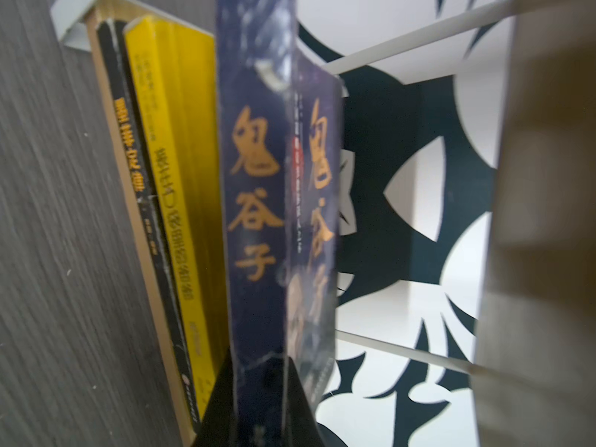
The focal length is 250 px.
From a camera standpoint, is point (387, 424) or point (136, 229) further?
point (387, 424)

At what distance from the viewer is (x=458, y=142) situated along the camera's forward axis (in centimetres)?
29.9

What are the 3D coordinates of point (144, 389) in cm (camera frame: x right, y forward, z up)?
(-10.6, 16.1, -10.7)

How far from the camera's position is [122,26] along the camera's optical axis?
94 millimetres

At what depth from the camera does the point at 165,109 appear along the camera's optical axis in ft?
0.290

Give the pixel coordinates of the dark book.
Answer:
[256, 194]

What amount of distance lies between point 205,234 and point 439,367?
41.7cm

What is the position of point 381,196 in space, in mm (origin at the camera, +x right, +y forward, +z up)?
(108, 346, 33)

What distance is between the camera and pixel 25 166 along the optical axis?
103 mm

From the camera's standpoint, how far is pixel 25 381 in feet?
0.346

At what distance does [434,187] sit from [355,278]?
16.2 centimetres

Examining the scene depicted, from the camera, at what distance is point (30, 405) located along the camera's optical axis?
0.352 feet

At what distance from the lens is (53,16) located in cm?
10.5

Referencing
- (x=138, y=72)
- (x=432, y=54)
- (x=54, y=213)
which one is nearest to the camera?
(x=138, y=72)

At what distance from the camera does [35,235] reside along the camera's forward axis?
0.352 ft

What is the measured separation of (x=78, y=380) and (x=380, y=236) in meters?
0.340

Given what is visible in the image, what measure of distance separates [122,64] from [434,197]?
0.328 meters

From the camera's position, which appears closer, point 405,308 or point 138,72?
point 138,72
